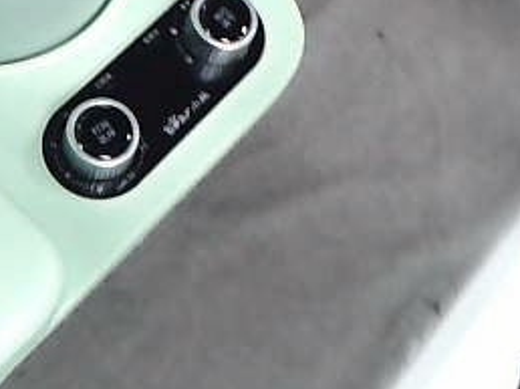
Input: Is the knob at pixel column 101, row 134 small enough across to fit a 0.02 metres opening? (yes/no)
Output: no
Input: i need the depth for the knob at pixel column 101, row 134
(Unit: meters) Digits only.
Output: 0.403
